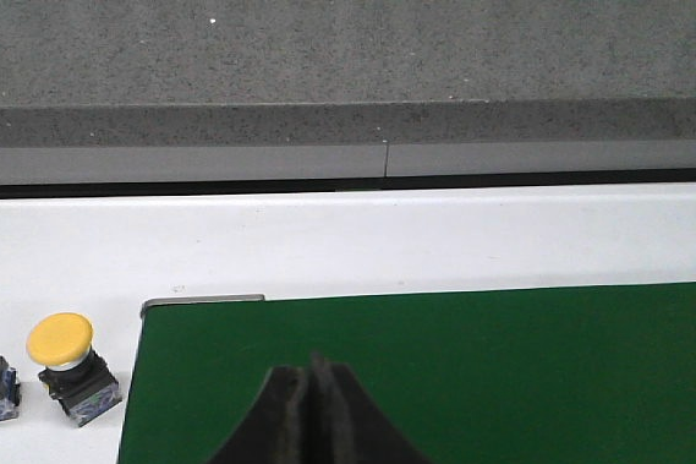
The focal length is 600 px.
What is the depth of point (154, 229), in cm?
53.2
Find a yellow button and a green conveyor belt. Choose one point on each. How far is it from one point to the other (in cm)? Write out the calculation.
Yellow button: at (61, 337), depth ≈ 36.1 cm
Green conveyor belt: at (551, 398), depth ≈ 33.4 cm
Difference across the image ≈ 28.4 cm
Depth difference = 36.1 - 33.4 = 2.7 cm
Distance = √(difference across the image² + depth difference²) = √(28.4² + 2.7²) = 28.5 cm
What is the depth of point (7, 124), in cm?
50.6
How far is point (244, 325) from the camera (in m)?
0.37
